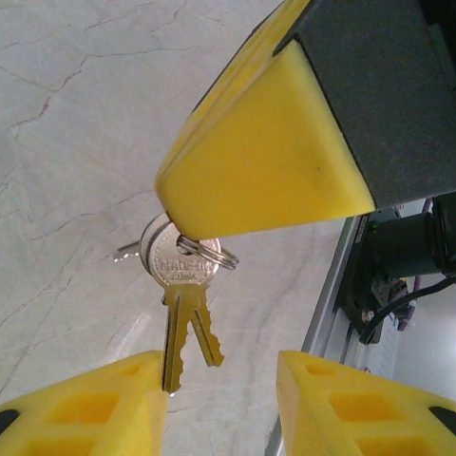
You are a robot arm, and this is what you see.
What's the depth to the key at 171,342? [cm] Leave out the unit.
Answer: 8.9
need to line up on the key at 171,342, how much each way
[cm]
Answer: left: 1.2 and up: 0.9
